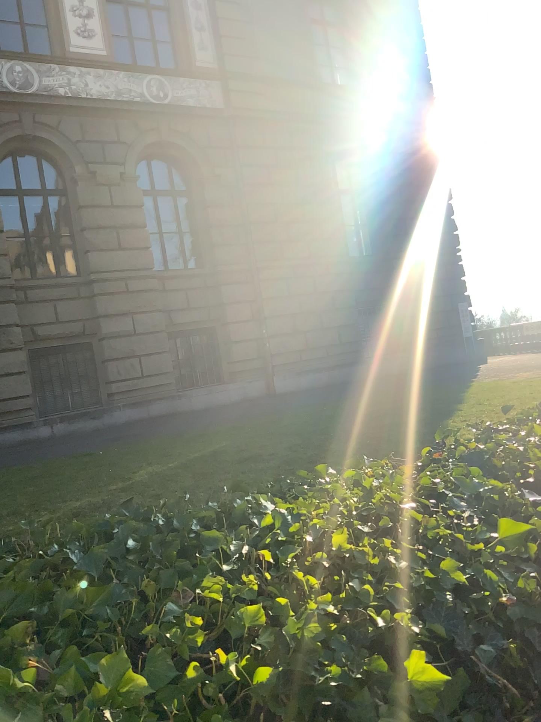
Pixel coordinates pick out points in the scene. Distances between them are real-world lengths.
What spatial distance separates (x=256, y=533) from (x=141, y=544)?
0.68ft

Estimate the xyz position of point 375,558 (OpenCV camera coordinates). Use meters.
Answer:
(0.18, 0.35, 1.02)

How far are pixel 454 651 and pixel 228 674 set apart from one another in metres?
0.32

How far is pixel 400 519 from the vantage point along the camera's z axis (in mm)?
1166

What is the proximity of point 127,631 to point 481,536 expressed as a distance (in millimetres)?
648

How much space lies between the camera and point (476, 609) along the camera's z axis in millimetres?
933

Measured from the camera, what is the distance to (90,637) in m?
0.83

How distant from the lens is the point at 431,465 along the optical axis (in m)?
1.54

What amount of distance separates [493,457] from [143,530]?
3.08 ft

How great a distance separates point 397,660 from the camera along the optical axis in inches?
33.4

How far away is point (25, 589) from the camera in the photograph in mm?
936

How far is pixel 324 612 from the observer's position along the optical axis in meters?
0.87

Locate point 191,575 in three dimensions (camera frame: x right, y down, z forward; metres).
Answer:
(-0.12, 0.35, 0.95)

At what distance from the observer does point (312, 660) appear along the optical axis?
32.0 inches

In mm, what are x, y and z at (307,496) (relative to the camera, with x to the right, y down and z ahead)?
(81, 307, 1284)

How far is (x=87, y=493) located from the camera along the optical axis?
4734mm
